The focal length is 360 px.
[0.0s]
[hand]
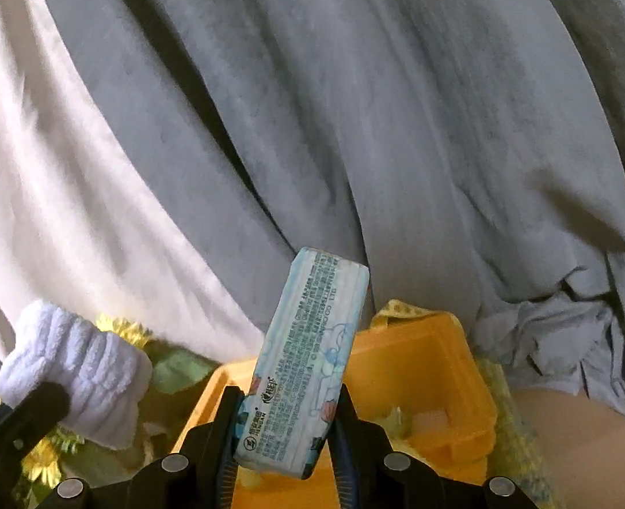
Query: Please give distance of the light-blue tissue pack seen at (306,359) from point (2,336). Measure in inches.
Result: The 3D distance between the light-blue tissue pack seen at (306,359) and point (2,336) comes to 28.1 in.
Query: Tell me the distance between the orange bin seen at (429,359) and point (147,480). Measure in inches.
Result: The distance of the orange bin seen at (429,359) from point (147,480) is about 14.9 in.
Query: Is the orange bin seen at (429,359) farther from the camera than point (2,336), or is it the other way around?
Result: Between the orange bin seen at (429,359) and point (2,336), the one lying at greater depth is point (2,336).
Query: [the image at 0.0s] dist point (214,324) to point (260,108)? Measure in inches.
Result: The straight-line distance between point (214,324) and point (260,108) is 12.0 in.
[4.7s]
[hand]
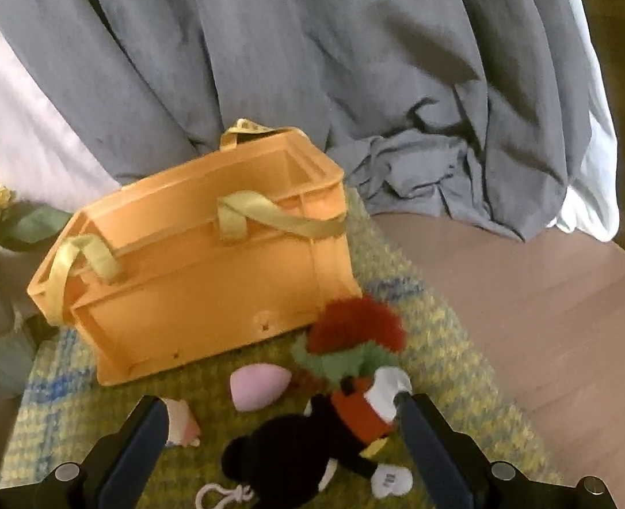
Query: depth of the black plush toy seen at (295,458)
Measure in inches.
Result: From the look of it, the black plush toy seen at (295,458) is 7.3 in from the camera.
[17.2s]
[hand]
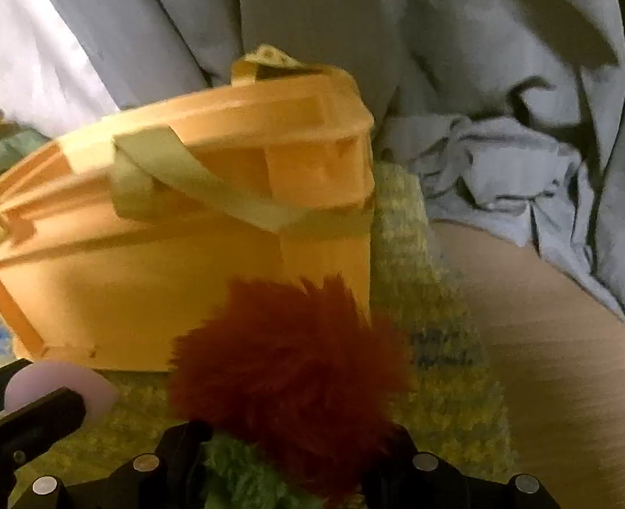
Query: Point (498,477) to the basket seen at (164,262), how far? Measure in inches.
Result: The vector from point (498,477) to the basket seen at (164,262) has a length of 8.0 in.
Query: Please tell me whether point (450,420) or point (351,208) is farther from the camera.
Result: Between point (450,420) and point (351,208), the more distant from the lens is point (450,420).
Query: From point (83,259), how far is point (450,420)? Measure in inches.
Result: The 3D distance between point (83,259) and point (450,420) comes to 8.7 in.
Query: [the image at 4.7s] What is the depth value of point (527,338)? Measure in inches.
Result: From where the picture was taken, point (527,338) is about 11.1 in away.
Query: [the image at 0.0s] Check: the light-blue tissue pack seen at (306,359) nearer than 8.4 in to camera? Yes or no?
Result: yes
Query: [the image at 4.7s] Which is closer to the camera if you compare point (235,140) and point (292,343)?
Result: Of point (235,140) and point (292,343), the camera is closer to point (292,343).
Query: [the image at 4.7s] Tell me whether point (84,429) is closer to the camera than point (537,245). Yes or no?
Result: yes
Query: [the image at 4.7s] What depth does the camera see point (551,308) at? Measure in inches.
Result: The distance between the camera and point (551,308) comes out to 12.0 in.
